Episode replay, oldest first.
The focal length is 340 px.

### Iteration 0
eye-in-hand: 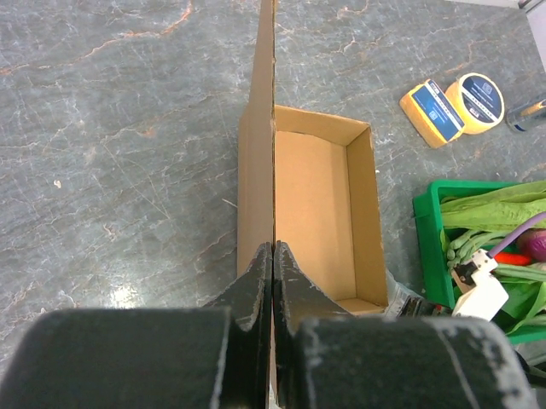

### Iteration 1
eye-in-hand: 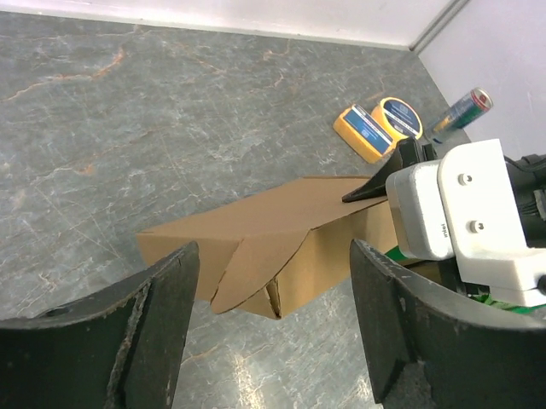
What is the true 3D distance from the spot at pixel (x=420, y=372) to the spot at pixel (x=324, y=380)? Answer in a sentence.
Going straight from the spot at pixel (x=420, y=372) to the spot at pixel (x=324, y=380) covers 39.3cm.
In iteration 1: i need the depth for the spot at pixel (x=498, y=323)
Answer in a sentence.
Measured from the camera, the spot at pixel (x=498, y=323) is 6.3cm away.
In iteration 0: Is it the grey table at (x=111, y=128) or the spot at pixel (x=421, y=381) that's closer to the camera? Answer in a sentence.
Out of the grey table at (x=111, y=128) and the spot at pixel (x=421, y=381), closest to the camera is the spot at pixel (x=421, y=381).
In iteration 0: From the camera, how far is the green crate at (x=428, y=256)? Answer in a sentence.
Measured from the camera, the green crate at (x=428, y=256) is 51.2cm away.
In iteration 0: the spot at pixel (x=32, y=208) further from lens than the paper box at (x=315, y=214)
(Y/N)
N
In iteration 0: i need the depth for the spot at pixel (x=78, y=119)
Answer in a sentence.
The camera sees the spot at pixel (x=78, y=119) at a depth of 42.5cm.
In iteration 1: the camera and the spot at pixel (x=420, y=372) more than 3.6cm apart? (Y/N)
Y
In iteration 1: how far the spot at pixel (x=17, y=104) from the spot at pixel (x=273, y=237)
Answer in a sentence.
The distance from the spot at pixel (x=17, y=104) to the spot at pixel (x=273, y=237) is 40.5cm.
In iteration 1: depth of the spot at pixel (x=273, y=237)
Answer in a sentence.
The range from the camera to the spot at pixel (x=273, y=237) is 22.1cm.
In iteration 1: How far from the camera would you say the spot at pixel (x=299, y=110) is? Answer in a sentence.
In camera coordinates, the spot at pixel (x=299, y=110) has a depth of 62.0cm.
